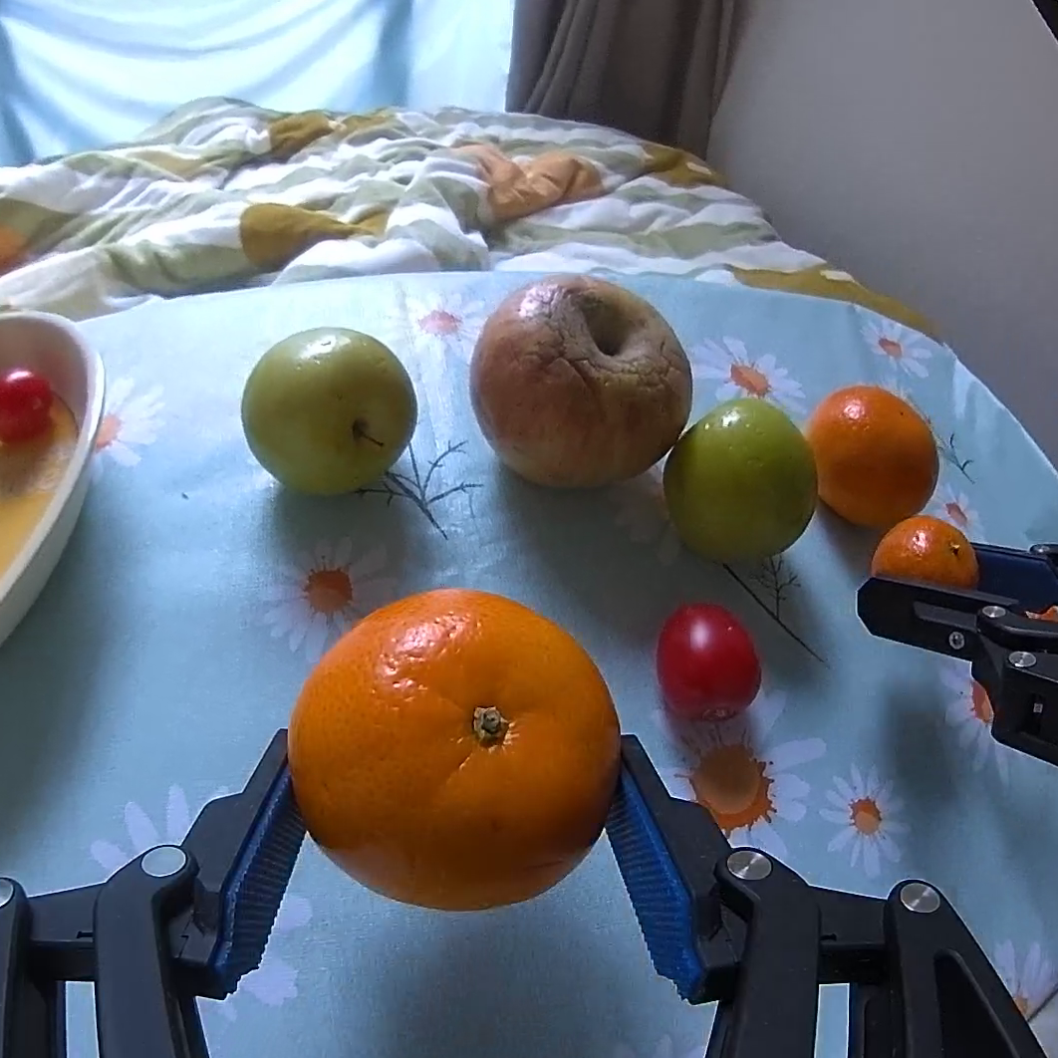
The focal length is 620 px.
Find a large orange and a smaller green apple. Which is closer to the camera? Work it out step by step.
Large orange: at (454, 731), depth ≈ 8.7 cm
Smaller green apple: at (327, 402), depth ≈ 16.6 cm
Compare the depths: 8.7 < 16.6
Closer: large orange
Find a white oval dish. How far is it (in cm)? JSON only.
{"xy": [34, 340], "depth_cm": 20.0}
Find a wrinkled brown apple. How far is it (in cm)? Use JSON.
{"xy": [576, 376], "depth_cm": 16.1}
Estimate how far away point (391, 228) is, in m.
0.520
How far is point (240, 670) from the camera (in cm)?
16.7
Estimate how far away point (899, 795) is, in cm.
15.7
